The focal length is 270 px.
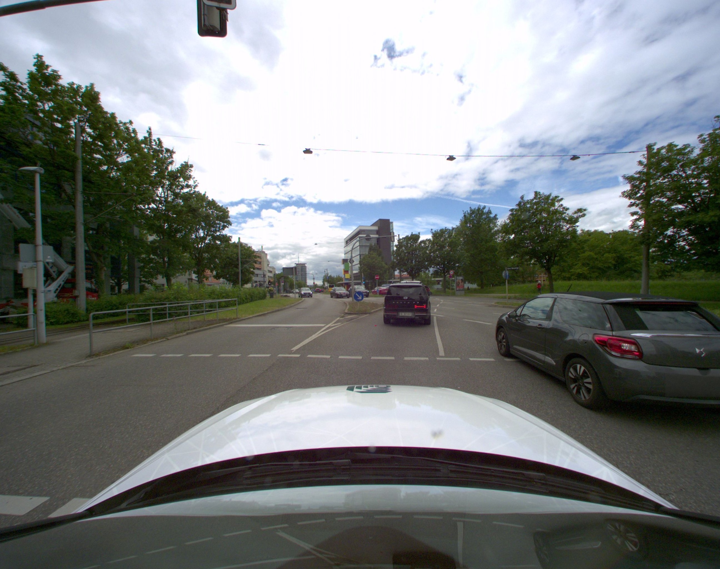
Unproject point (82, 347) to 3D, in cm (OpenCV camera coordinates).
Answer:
(-810, 183, 771)

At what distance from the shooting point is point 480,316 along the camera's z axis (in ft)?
44.6

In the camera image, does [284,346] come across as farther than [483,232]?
No

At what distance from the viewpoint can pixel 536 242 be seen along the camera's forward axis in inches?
906

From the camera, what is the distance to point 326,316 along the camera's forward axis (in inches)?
584

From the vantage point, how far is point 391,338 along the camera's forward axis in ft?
26.9

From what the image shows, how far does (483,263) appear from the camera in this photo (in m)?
43.7

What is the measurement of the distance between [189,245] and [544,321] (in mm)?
28807

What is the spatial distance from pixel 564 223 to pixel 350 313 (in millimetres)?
21580

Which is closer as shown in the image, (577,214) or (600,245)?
(577,214)

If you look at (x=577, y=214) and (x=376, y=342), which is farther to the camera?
(x=577, y=214)

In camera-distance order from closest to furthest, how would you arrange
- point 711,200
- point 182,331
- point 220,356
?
point 220,356
point 182,331
point 711,200

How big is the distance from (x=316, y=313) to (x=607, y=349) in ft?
47.9

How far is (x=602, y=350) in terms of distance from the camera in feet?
10.4

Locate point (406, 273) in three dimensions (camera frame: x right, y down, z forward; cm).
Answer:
(706, -156, 4582)

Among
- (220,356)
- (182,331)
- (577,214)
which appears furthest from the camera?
(577,214)

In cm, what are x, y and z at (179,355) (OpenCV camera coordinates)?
(-447, 173, 648)

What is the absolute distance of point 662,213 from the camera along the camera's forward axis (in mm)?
16598

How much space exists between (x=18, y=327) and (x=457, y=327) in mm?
19036

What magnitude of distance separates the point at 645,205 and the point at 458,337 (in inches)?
684

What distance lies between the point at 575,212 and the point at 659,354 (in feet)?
86.8

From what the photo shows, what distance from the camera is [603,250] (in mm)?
53808

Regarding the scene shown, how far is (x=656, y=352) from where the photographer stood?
2808 mm
